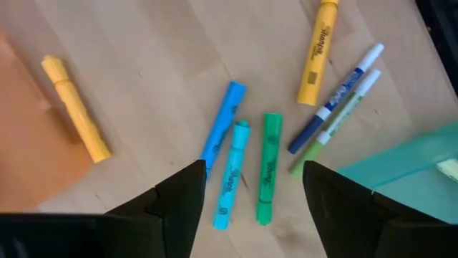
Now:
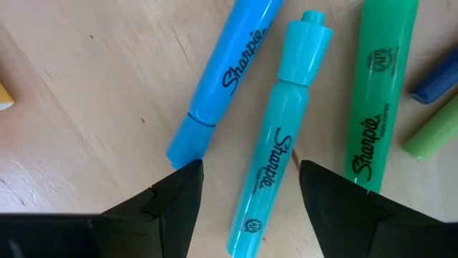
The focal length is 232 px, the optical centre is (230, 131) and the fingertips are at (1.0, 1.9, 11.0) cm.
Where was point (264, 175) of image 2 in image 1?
[226, 186]
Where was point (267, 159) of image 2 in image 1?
[227, 179]
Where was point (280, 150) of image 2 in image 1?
[233, 175]
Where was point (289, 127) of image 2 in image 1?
[236, 165]
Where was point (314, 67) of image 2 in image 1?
[245, 142]
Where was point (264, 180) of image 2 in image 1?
[227, 189]
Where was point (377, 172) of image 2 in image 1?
[272, 184]
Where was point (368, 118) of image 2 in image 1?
[269, 162]
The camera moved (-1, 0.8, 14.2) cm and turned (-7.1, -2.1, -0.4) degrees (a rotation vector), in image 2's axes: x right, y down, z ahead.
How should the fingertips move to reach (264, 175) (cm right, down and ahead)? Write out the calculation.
Same point in image 1: (226, 186)
Lens distortion: small
Without the rotation = (226, 186) rotated by (7.1, 2.1, 0.4) degrees = (234, 156)
Parallax in x = 234 - 264 = -30 px
Pixels from centre = 234 - 230 = 4 px
Depth = (focal length · move right - pixels from centre · move ahead) / parallax = (232 · (-1) - 4 · 14.2) / (-30) = (-232 - 56.8) / (-30) = -288.8 / (-30) = 9.6 cm
Right of the camera = (x - centre x) · depth / focal length = (264 - 230) · 9.6 / 232 = 1.4 cm
Down from the camera = (y - centre y) · depth / focal length = (175 - 131) · 9.6 / 232 = 1.8 cm
From the fingertips = (right, down, depth) - fingertips = (1.4, 1.8, 9.6) - (1.0, 1.9, 11.0) = (0.4, -0.1, -1.4) cm
If I closed now, would that point be between the fingertips? yes
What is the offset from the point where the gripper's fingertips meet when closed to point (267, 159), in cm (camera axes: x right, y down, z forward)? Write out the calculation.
Same point in image 1: (227, 179)
Lens distortion: small
Without the rotation = (227, 179) rotated by (7.1, 2.1, 0.4) degrees = (235, 150)
Parallax in x = 235 - 267 = -32 px
Pixels from centre = 235 - 230 = 5 px
Depth = (focal length · move right - pixels from centre · move ahead) / parallax = (232 · (-1) - 5 · 14.2) / (-32) = (-232 - 71) / (-32) = -303 / (-32) = 9.5 cm
Right of the camera = (x - centre x) · depth / focal length = (267 - 230) · 9.5 / 232 = 1.5 cm
Down from the camera = (y - centre y) · depth / focal length = (159 - 131) · 9.5 / 232 = 1.1 cm
From the fingertips = (right, down, depth) - fingertips = (1.5, 1.1, 9.5) - (1.0, 1.9, 11.0) = (0.5, -0.8, -1.5) cm
If I closed now, would that point be between the fingertips? maybe
